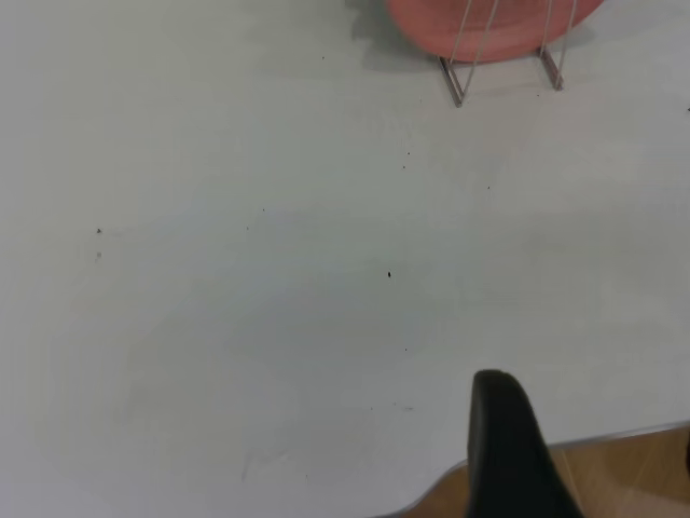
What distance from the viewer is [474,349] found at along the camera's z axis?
0.445 metres

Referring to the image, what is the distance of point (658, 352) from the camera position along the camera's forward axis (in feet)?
1.455

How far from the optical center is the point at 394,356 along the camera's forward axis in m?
0.443

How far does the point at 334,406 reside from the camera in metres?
0.429

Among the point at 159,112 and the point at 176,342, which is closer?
the point at 176,342

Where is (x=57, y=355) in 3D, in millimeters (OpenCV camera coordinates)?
(-197, 59, 446)

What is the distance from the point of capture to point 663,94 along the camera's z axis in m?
0.540

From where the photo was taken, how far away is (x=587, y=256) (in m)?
0.475

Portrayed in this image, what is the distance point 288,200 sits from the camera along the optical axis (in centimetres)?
49.8

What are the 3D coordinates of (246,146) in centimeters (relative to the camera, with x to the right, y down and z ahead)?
(-8.3, -9.5, 52.0)

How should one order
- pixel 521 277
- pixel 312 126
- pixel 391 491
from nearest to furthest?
pixel 391 491
pixel 521 277
pixel 312 126

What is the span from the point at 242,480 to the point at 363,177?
236mm

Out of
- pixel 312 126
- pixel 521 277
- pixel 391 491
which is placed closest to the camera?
pixel 391 491

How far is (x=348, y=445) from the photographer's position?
41.8 cm

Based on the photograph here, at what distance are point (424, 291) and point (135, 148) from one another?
25.2cm

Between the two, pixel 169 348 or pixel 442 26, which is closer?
pixel 169 348

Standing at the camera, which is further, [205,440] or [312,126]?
[312,126]

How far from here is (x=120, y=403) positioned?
43.1cm

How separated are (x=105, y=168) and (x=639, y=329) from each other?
40.6cm

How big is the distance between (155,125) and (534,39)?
0.315m

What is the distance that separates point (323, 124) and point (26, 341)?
0.881 ft

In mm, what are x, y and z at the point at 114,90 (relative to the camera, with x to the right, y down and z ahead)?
(-194, -145, 545)

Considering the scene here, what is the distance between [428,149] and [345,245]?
0.107 metres
